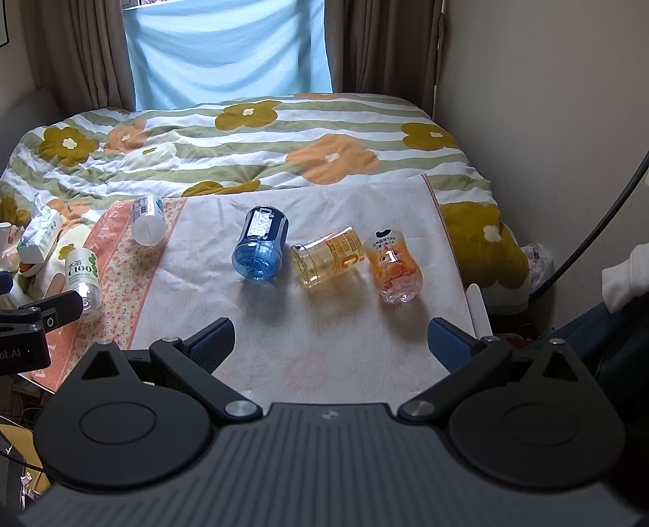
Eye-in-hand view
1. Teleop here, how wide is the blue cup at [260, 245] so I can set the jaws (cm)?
It's about 5.8 centimetres across.
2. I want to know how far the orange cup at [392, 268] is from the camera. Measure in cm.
35.3 centimetres or so.
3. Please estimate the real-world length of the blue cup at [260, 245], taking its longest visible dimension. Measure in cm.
10.4 centimetres end to end.
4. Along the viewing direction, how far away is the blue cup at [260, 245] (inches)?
About 14.6 inches.
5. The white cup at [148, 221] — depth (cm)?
Maybe 41.8 centimetres.
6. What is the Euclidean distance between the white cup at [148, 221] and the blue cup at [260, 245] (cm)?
~20.9 centimetres
